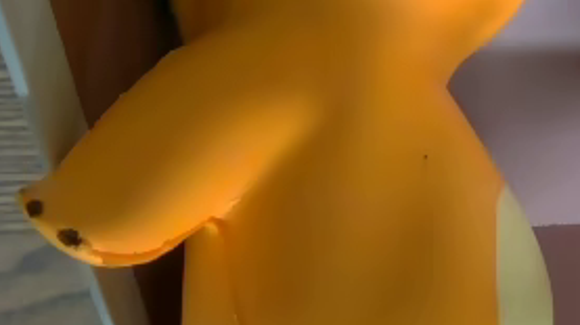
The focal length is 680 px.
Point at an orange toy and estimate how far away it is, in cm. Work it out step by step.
Position in the image: (329, 256)
Edges: (49, 239), (534, 239)
Apparent span = 534 - 49 = 485 px
Physical span ≈ 6.7 cm
Distance = focal length × physical span / apparent span = 680 × 6.7 / 485 = 9.4 cm
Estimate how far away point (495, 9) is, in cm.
11.4
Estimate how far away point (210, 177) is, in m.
0.09
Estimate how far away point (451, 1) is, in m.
0.11
